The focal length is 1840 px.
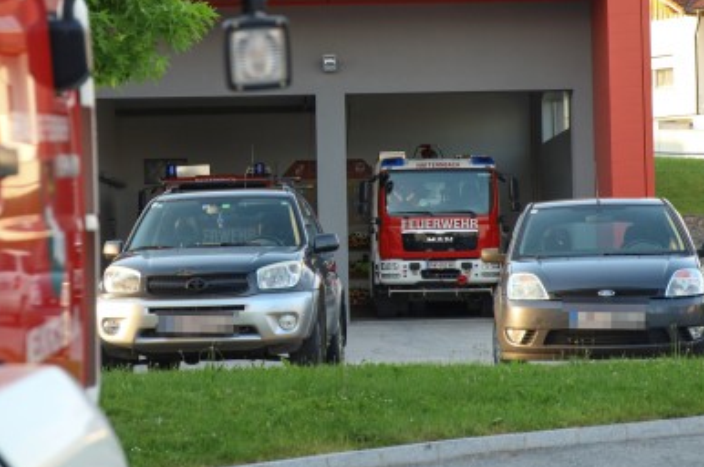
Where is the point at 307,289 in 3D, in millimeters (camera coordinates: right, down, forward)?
(-375, 467, 15461)

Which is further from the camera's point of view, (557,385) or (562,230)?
(562,230)

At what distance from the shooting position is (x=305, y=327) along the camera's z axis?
50.4 feet

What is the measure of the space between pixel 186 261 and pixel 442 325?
47.0 feet

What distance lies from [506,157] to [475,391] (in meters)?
29.3

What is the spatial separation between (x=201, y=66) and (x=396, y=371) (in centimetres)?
1923

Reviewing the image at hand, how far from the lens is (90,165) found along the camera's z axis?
441 cm

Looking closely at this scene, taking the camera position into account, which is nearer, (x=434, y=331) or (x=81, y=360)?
(x=81, y=360)

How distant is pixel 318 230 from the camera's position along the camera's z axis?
18.0m

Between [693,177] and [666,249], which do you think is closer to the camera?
[666,249]

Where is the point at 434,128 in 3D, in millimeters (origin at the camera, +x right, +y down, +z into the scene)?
(1878, -2375, 41738)

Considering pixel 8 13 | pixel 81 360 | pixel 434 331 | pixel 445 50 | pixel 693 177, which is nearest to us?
pixel 8 13

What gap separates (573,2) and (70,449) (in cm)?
3035

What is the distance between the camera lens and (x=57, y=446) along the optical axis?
297cm

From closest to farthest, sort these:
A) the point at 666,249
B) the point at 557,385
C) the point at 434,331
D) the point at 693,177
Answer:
the point at 557,385 < the point at 666,249 < the point at 434,331 < the point at 693,177

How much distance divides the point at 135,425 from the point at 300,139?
104 ft

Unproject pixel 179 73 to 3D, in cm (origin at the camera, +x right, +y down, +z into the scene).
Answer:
(-304, -282, 3237)

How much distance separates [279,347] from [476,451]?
452 cm

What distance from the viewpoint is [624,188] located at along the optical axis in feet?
100

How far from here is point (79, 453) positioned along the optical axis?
3094 millimetres

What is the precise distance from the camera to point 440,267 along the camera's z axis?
98.2 ft

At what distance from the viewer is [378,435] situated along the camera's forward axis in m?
10.9

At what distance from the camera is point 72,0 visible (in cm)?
356
